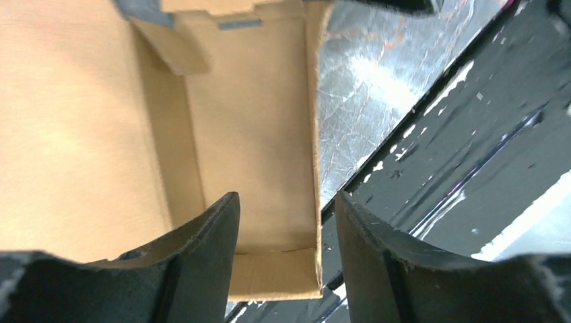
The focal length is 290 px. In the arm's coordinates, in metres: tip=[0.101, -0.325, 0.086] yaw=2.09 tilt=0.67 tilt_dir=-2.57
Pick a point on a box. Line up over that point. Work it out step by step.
Box: at (159, 114)
Going straight down, the gripper lands at: (291, 166)
Error right in the picture ≈ -0.077 m
Error up in the picture ≈ 0.041 m
Picture right, in the arm's axes = (cos(yaw), sin(yaw)) = (cos(2.09), sin(2.09)) = (-0.496, 0.868)
Picture up, in the arm's axes = (-sin(yaw), cos(yaw)) = (-0.868, -0.496)
Move = error right · picture right + error up · picture up = -0.077 · (-0.496, 0.868) + 0.041 · (-0.868, -0.496) = (0.003, -0.087) m
Goal = tip + move = (0.101, -0.325) + (0.003, -0.087) = (0.104, -0.412) m
Distance to move = √(0.003² + (-0.087)²) = 0.087 m
Lined up before the move (within 0.02 m)? 0.087 ≥ 0.02, so no
